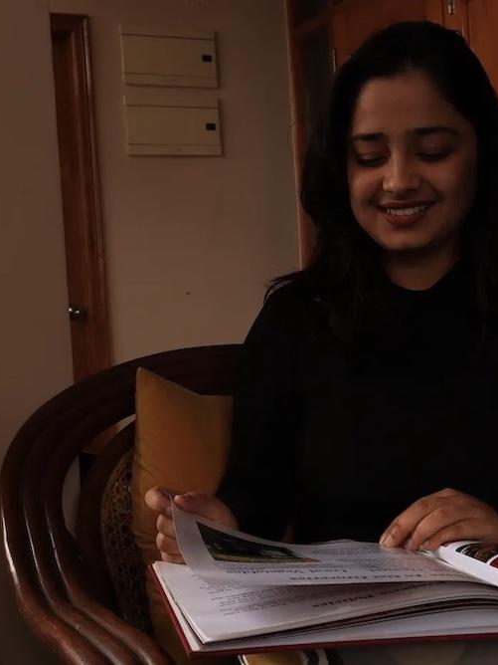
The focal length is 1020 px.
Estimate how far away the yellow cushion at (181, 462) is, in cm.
119.9
